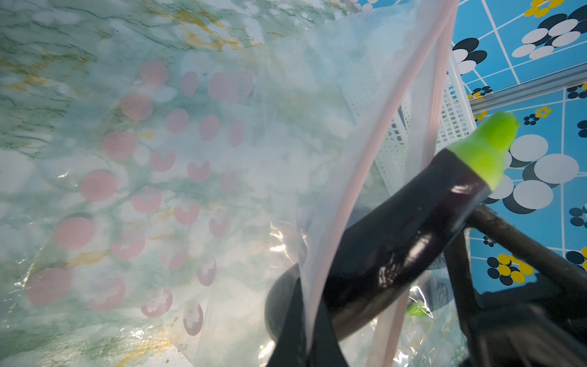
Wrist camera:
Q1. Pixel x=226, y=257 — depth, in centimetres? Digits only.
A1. 25.6

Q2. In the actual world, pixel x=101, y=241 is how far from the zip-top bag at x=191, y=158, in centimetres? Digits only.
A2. 11.0

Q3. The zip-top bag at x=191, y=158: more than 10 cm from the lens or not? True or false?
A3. true

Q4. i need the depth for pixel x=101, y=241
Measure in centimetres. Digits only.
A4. 19.8

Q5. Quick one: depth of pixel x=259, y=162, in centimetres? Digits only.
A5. 29.1

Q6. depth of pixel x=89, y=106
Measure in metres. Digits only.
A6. 0.201

